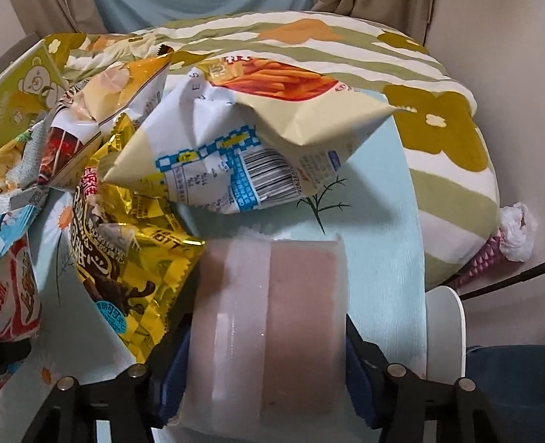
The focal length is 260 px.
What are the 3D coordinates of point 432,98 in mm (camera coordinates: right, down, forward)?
(377, -305, 477)

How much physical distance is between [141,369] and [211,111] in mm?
97

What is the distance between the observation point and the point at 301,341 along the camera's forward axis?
8.6 centimetres

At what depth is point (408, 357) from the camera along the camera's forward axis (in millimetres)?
97

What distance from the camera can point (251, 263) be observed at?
0.103 metres

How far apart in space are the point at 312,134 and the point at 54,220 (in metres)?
0.209

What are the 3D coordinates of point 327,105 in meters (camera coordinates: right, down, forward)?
(0.022, -0.047, 0.095)

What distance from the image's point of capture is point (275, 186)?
11.8 centimetres

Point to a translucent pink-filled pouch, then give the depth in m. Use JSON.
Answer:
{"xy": [272, 329], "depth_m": 0.088}

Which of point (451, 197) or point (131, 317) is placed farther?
point (451, 197)

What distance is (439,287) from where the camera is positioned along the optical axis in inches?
3.93

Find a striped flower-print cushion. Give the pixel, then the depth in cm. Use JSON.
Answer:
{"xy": [444, 144], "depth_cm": 40.9}

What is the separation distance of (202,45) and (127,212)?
0.859 metres

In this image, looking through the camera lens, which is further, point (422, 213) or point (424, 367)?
point (422, 213)

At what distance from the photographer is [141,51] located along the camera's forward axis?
0.726 m

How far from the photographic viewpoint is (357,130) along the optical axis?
3.48 inches

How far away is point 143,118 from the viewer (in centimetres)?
11.8

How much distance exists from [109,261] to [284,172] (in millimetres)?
85
